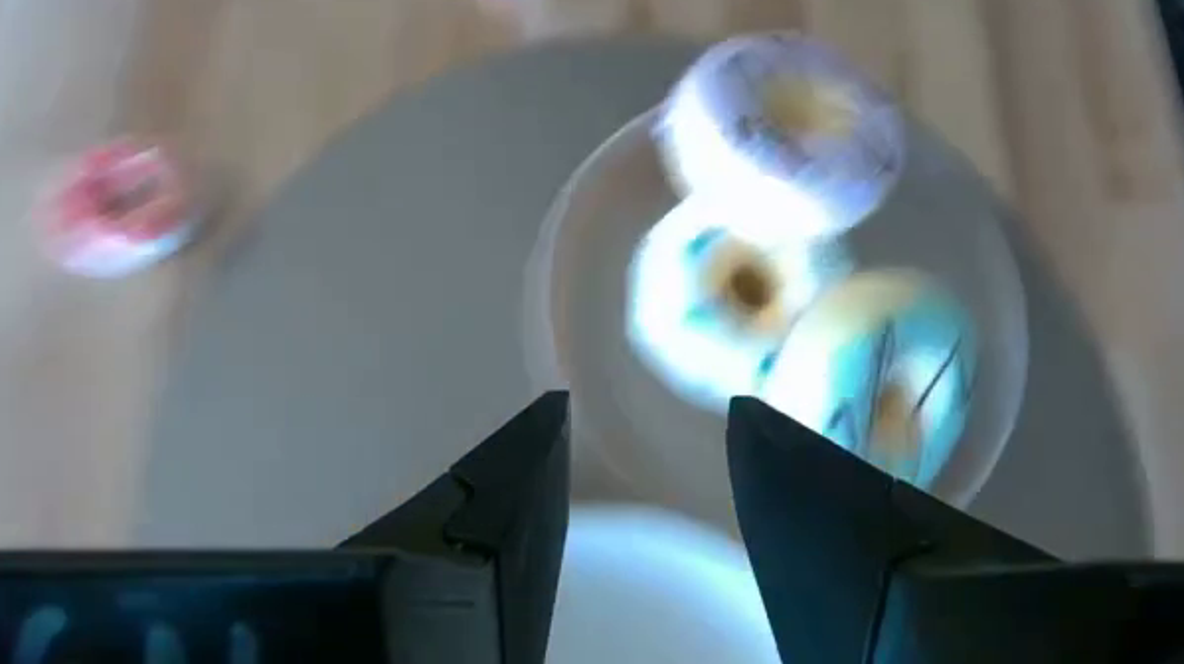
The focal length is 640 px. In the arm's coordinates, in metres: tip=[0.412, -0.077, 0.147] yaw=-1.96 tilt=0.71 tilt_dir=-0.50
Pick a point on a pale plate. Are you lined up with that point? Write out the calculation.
Pale plate: pixel (647, 435)
Where the gripper would land, going straight down: (605, 495)
Gap right in the picture ≈ 0.017 m
Gap up in the picture ≈ 0.023 m
Picture right, in the arm's axes = (cos(yaw), sin(yaw)) = (cos(-1.96), sin(-1.96)) = (-0.379, -0.925)
Picture up, in the arm's axes = (-sin(yaw), cos(yaw)) = (0.925, -0.379)
Move = gap right × picture right + gap up × picture up = 0.017 × (-0.379, -0.925) + 0.023 × (0.925, -0.379) = (0.015, -0.024) m
Goal = tip + move = (0.412, -0.077) + (0.015, -0.024) = (0.427, -0.101) m
Distance to move = √(0.015² + (-0.024)²) = 0.028 m
Lined up (within 0.02 m)? 0.028 ≥ 0.02, so no
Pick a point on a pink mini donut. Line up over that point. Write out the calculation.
Pink mini donut: pixel (119, 220)
Where the gripper would land, going straight down: (605, 495)
Gap right in the picture ≈ -0.185 m
Gap up in the picture ≈ 0.099 m
Picture right, in the arm's axes = (cos(yaw), sin(yaw)) = (cos(-1.96), sin(-1.96)) = (-0.379, -0.925)
Picture up, in the arm's axes = (-sin(yaw), cos(yaw)) = (0.925, -0.379)
Move = gap right × picture right + gap up × picture up = -0.185 × (-0.379, -0.925) + 0.099 × (0.925, -0.379) = (0.162, 0.134) m
Goal = tip + move = (0.412, -0.077) + (0.162, 0.134) = (0.574, 0.057) m
Distance to move = √(0.162² + 0.134²) = 0.210 m
Lined up before the move (within 0.02 m)? 0.210 ≥ 0.02, so no
